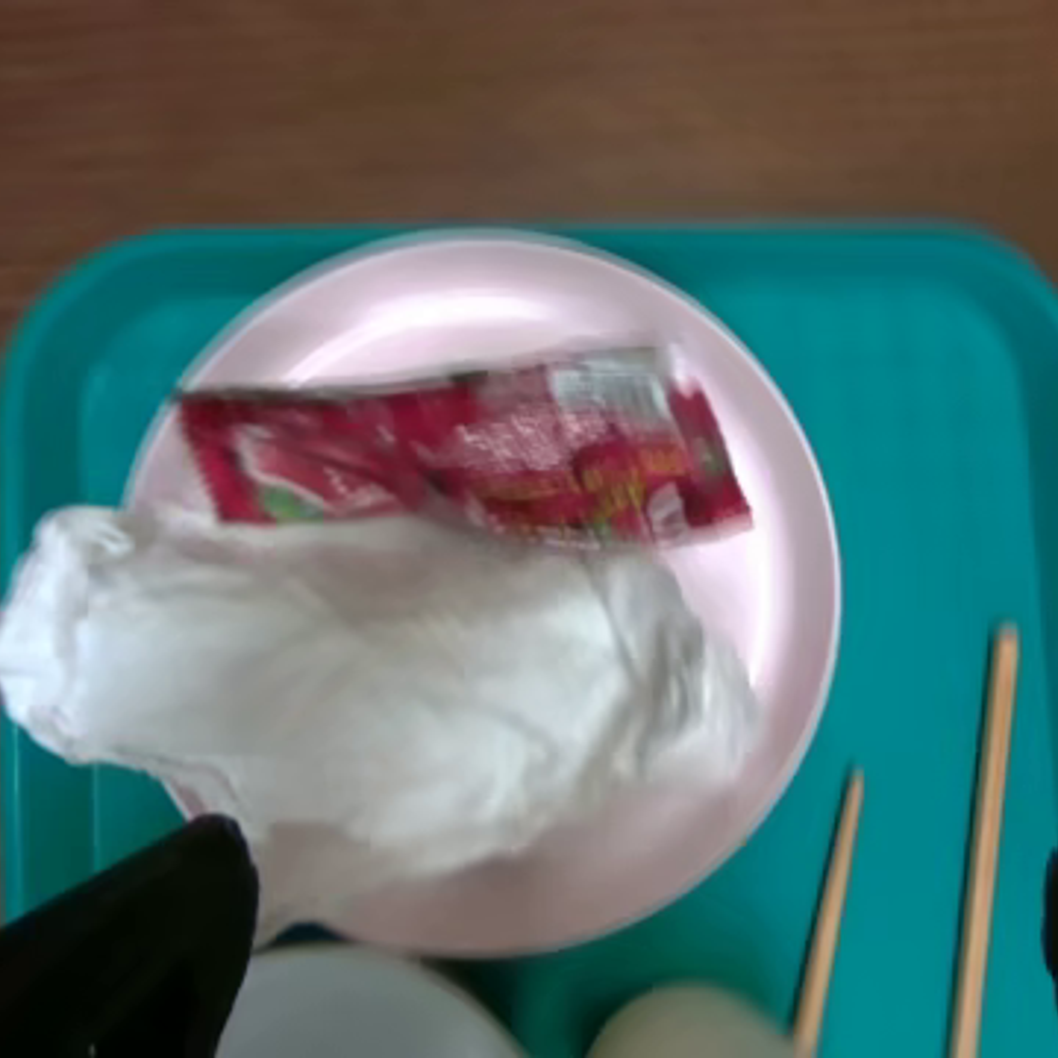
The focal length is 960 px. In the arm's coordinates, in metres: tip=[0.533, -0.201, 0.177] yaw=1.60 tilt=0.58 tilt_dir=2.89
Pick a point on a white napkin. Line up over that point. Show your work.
White napkin: at (395, 680)
Spot straight below the gripper: (554, 734)
Offset right in the image ≈ -0.035 m
Offset up in the image ≈ 0.012 m
Image right, in the arm's axes = (cos(yaw), sin(yaw)) = (cos(1.60), sin(1.60)) = (-0.029, 1.000)
Image up, in the arm's axes = (-sin(yaw), cos(yaw)) = (-1.000, -0.029)
Move = offset right × image right + offset up × image up = -0.035 × (-0.029, 1.000) + 0.012 × (-1.000, -0.029) = (-0.011, -0.035) m
Goal = tip + move = (0.533, -0.201) + (-0.011, -0.035) = (0.522, -0.236) m
Distance to move = √((-0.011)² + (-0.035)²) = 0.037 m
Already lined up (within 0.02 m)? 0.037 ≥ 0.02, so no
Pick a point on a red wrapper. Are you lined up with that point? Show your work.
Red wrapper: at (565, 451)
Spot straight below the gripper: (554, 734)
Offset right in the image ≈ 0.004 m
Offset up in the image ≈ 0.070 m
Image right, in the arm's axes = (cos(yaw), sin(yaw)) = (cos(1.60), sin(1.60)) = (-0.029, 1.000)
Image up, in the arm's axes = (-sin(yaw), cos(yaw)) = (-1.000, -0.029)
Move = offset right × image right + offset up × image up = 0.004 × (-0.029, 1.000) + 0.070 × (-1.000, -0.029) = (-0.070, 0.002) m
Goal = tip + move = (0.533, -0.201) + (-0.070, 0.002) = (0.463, -0.199) m
Distance to move = √((-0.070)² + 0.002²) = 0.070 m
Lined up (within 0.02 m)? 0.070 ≥ 0.02, so no
